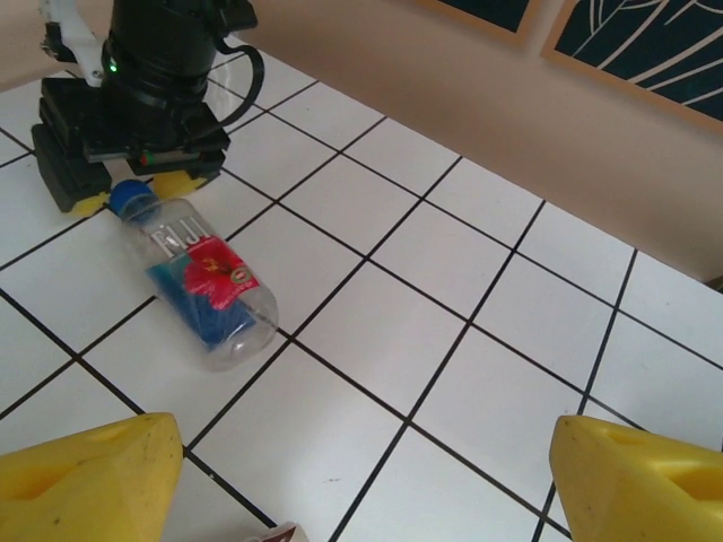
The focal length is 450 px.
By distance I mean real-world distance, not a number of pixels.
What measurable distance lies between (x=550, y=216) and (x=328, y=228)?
22.9 cm

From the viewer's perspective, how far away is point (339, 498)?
0.265 m

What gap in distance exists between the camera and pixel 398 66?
0.539m

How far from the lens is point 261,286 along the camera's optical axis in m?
0.305

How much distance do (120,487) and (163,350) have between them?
251mm

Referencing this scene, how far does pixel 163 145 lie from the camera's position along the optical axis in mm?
291

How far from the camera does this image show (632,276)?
16.43 inches

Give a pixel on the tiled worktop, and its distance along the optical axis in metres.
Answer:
(452, 339), 0.345 metres

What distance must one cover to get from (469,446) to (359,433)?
2.91 inches

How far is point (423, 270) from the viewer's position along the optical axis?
383mm

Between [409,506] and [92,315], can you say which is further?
[92,315]

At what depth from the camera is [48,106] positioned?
0.280 m

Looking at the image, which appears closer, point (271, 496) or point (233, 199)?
point (271, 496)

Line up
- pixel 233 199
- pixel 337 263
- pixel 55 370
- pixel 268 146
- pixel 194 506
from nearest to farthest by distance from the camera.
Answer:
pixel 194 506 < pixel 55 370 < pixel 337 263 < pixel 233 199 < pixel 268 146

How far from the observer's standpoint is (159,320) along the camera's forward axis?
12.51 inches

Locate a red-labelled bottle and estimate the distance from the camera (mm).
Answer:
(209, 288), 285 mm

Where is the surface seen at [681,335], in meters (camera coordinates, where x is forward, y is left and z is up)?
(0.381, -0.278, -0.054)

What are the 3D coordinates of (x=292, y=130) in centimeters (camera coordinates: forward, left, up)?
(47.3, 7.1, 15.2)

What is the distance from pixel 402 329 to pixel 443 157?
22.7 cm
